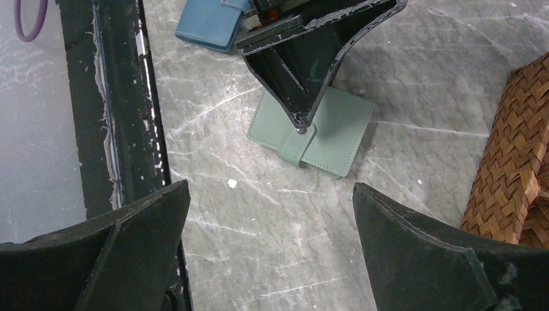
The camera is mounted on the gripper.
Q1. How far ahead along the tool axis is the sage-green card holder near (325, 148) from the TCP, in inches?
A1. around 3.5 in

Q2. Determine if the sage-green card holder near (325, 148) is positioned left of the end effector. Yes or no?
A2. no

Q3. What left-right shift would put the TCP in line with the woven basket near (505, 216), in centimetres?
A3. right by 15.0 cm

